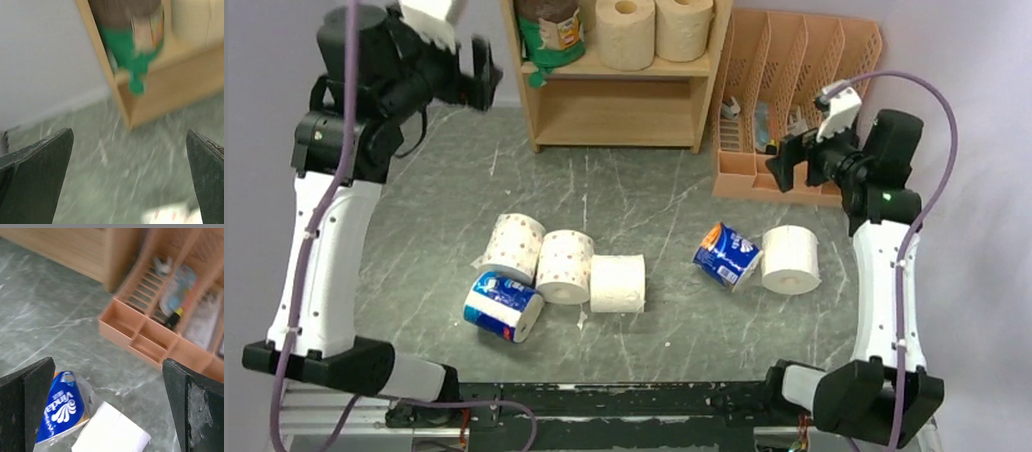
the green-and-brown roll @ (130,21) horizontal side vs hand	left
